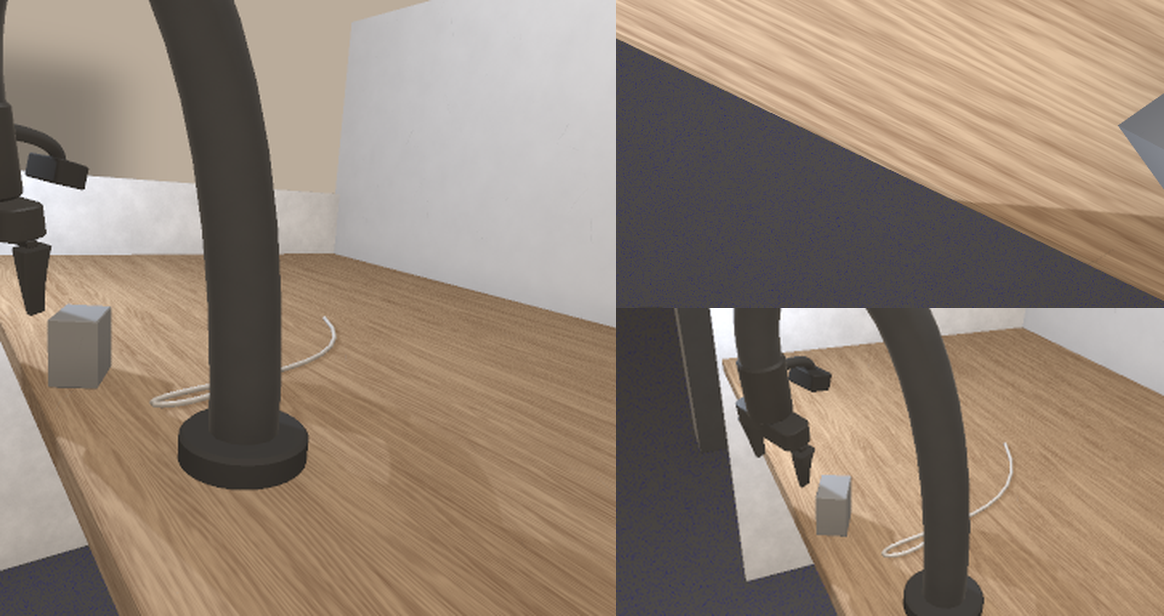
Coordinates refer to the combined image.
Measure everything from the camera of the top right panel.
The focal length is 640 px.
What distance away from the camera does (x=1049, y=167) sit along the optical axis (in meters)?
0.17

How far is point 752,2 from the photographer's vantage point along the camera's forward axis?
0.16 metres

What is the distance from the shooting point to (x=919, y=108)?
0.541 feet

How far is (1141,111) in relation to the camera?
16.0cm

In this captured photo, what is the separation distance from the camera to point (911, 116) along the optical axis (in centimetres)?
16.5

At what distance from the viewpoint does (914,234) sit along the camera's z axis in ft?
2.93

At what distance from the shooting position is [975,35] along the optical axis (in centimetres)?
16.1

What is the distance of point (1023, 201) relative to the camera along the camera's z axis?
168 mm

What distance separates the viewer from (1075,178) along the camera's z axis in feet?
0.55
